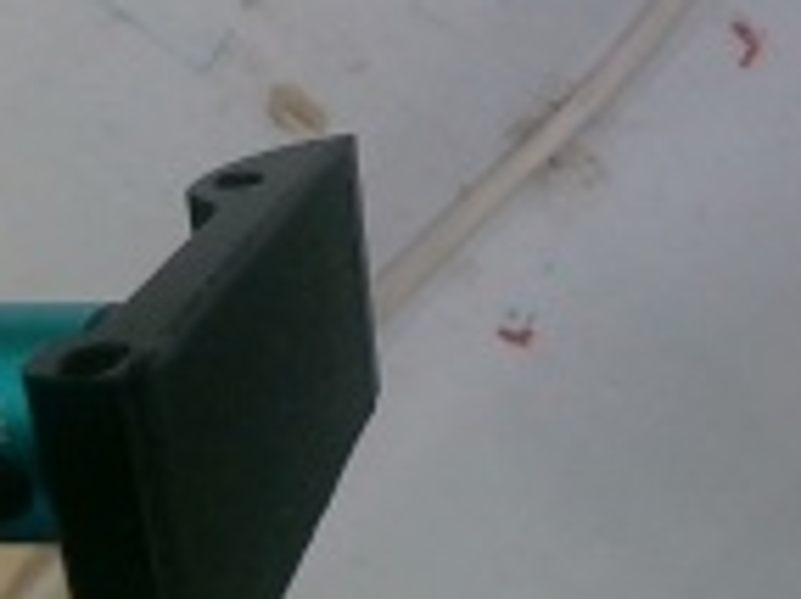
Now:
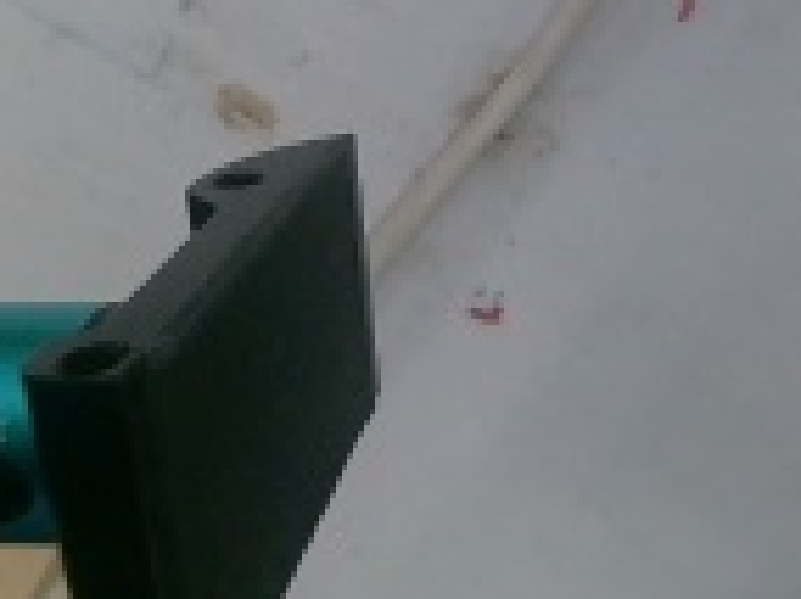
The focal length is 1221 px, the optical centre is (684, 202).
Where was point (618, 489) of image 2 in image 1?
[628, 520]
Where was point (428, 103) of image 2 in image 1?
[482, 122]
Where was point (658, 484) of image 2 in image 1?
[668, 518]
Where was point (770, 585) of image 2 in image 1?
out of view
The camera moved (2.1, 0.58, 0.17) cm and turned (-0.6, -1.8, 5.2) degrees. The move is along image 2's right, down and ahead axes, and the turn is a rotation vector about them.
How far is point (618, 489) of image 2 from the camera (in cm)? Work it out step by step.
In image 1: (628, 520)
Lens distortion: small
With the camera's turn undone = (628, 520) rotated by (0.6, 1.8, -5.2) degrees = (695, 508)
Shift in x = 695 - 618 = 77 px
Pixels from centre = 695 - 684 = 11 px
Depth = (focal length * move right - pixels from centre * move ahead) / shift = (1221 * 2.1 - 11 * 0.17) / 77 = (2564.1 - 1.87) / 77 = 2562.23 / 77 = 33.3 cm
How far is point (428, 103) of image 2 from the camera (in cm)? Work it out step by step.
In image 1: (482, 122)
Lens distortion: small
With the camera's turn undone = (482, 122) rotated by (0.6, 1.8, -5.2) degrees = (514, 126)
Shift in x = 514 - 428 = 86 px
Pixels from centre = 514 - 684 = -170 px
Depth = (focal length * move right - pixels from centre * move ahead) / shift = (1221 * 2.1 - (-170) * 0.17) / 86 = (2564.1 - (-28.9)) / 86 = 2593 / 86 = 30.2 cm
